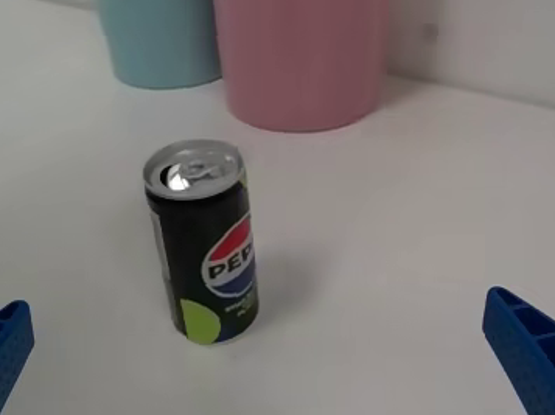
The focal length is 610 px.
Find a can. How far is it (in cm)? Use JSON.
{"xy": [205, 243], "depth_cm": 30.3}
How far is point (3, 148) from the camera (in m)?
0.546
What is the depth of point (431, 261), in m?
0.384
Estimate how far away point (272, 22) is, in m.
0.487
